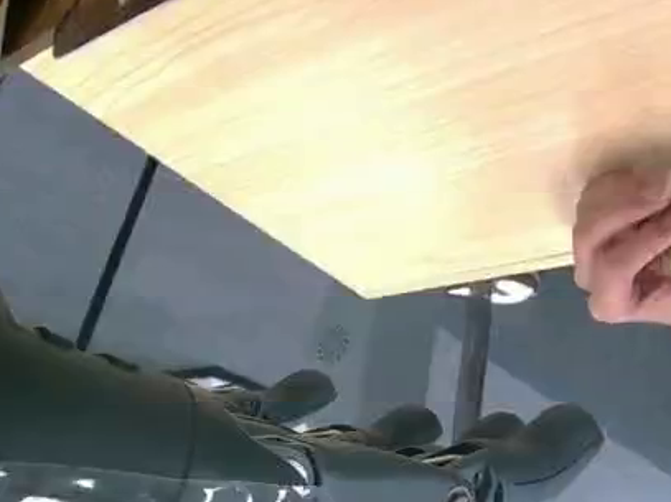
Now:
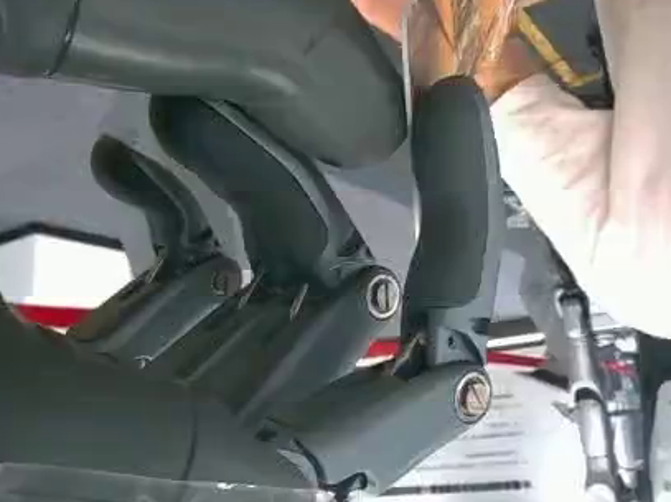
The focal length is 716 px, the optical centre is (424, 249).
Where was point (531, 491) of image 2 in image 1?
out of view
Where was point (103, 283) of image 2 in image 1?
hidden
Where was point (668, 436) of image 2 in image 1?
out of view
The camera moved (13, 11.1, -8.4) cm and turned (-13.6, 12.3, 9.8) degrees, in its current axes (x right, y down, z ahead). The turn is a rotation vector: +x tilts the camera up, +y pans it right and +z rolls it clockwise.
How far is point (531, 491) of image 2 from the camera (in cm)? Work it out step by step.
Same point in image 1: out of view, so can't triangulate
Estimated depth ≈ 703.4 cm
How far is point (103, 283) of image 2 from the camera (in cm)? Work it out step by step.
Same point in image 1: hidden, so can't triangulate
Estimated depth ≈ 351.3 cm
